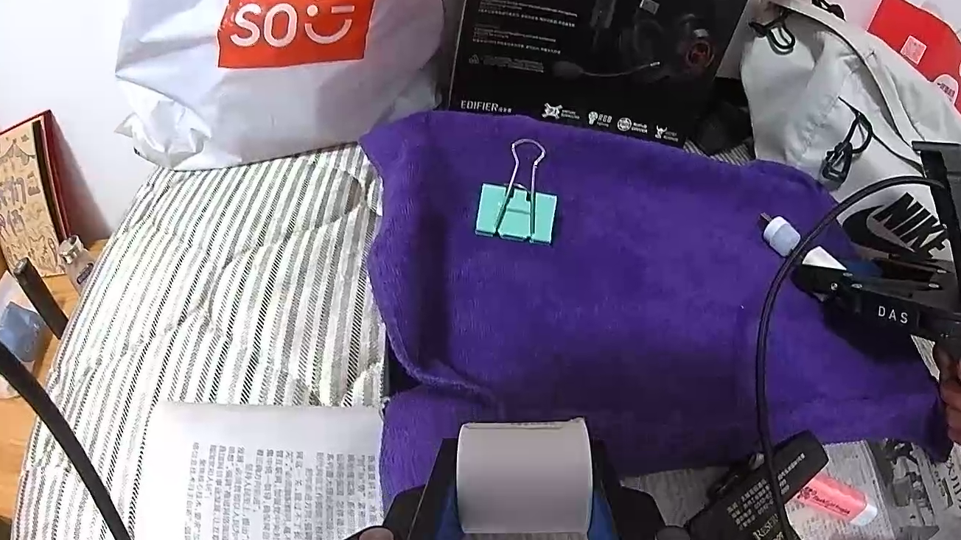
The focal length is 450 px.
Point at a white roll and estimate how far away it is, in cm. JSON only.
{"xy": [522, 479], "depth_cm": 10.1}
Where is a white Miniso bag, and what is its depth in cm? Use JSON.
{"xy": [285, 20], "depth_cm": 16.7}
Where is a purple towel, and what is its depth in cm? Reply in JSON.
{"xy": [629, 323], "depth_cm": 22.2}
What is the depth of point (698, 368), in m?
0.213
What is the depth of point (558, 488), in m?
0.100
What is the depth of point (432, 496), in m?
0.090
